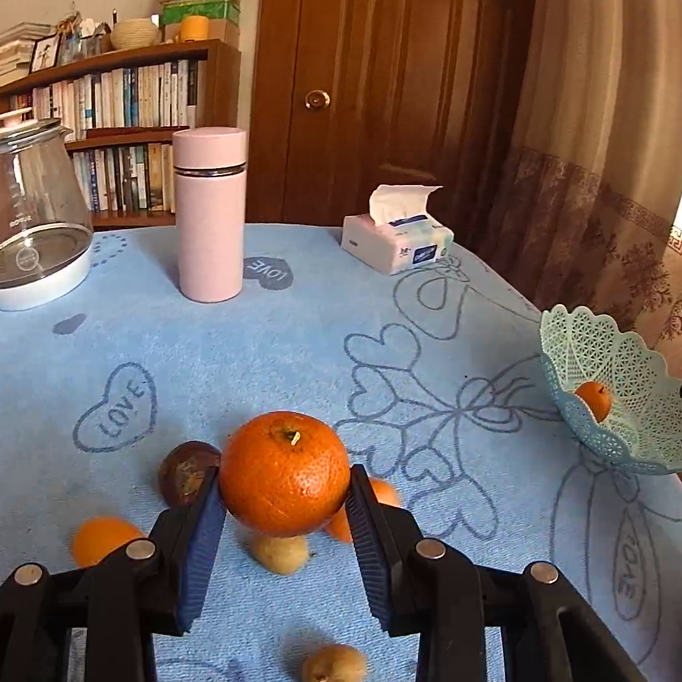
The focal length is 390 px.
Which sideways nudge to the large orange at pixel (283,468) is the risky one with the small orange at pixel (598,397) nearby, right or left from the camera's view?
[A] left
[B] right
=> B
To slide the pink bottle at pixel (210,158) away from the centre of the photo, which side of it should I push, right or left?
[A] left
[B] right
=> B
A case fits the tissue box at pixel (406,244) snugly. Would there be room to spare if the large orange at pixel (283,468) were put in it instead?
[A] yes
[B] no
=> A
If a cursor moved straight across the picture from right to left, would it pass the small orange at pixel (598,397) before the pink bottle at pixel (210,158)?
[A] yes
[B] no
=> A
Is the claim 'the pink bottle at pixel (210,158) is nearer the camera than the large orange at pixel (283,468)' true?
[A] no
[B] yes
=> A
